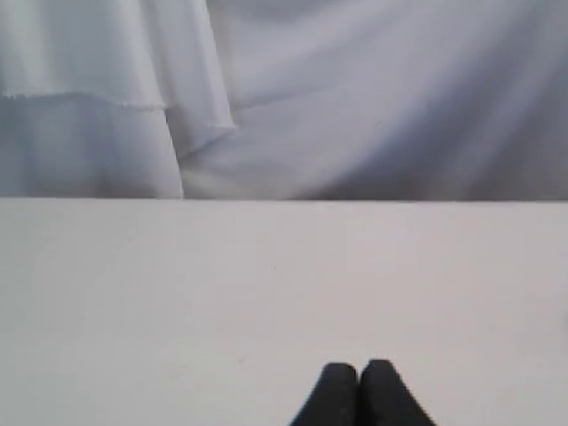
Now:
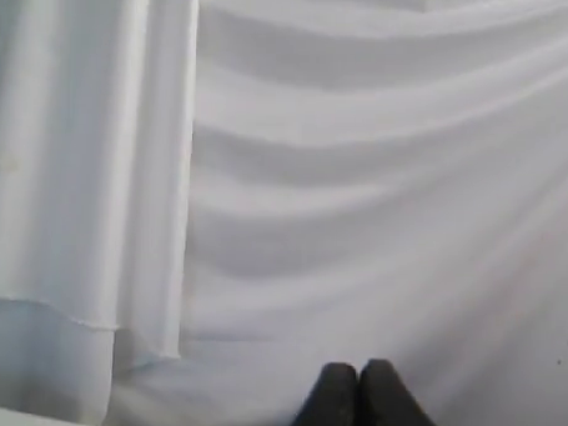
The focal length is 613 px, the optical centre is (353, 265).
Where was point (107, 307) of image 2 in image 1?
[148, 84]
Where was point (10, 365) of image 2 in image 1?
[77, 164]
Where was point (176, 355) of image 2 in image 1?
[232, 125]
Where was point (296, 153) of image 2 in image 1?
out of view
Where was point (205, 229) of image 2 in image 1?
out of view
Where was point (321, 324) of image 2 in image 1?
[373, 59]
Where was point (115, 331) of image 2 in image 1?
[164, 110]
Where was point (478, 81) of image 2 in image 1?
out of view
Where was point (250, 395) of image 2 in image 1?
[316, 153]
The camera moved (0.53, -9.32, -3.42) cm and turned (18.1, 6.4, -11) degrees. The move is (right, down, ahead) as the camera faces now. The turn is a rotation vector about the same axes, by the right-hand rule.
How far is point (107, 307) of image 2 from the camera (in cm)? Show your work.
Same point in image 1: (148, 84)
Lens distortion: small
With the camera's turn undone = (148, 84) rotated by (-18.1, -6.4, 11) degrees = (102, 237)
Parallax in y = 237 − 307 = -70 px
Pixels from centre = 237 − 265 = -28 px
Depth = (focal length × move down − pixels from centre × move ahead) ÷ parallax = (613 × (-9.32) − (-28) × (-3.42)) ÷ (-70) = (-5713.16 − 95.76) ÷ (-70) = -5808.92 ÷ (-70) = 83.0 cm
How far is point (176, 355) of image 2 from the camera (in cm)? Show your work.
Same point in image 1: (232, 125)
Lens distortion: small
With the camera's turn undone = (232, 125) rotated by (-18.1, -6.4, 11) degrees = (174, 292)
Parallax in y = 292 − 355 = -63 px
Pixels from centre = 292 − 265 = 27 px
Depth = (focal length × move down − pixels from centre × move ahead) ÷ parallax = (613 × (-9.32) − 27 × (-3.42)) ÷ (-63) = (-5713.16 − (-92.34)) ÷ (-63) = -5620.82 ÷ (-63) = 89.2 cm
